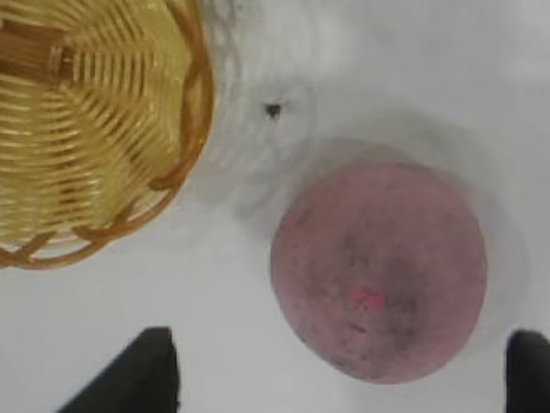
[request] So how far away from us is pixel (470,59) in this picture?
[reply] It's about 261 mm away.
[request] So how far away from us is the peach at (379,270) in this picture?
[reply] It's about 225 mm away.
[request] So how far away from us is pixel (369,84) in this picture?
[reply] It's about 267 mm away.
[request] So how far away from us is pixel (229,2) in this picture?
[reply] It's about 268 mm away.
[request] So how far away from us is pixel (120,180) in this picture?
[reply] It's about 259 mm away.
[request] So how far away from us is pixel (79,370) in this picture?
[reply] It's about 304 mm away.
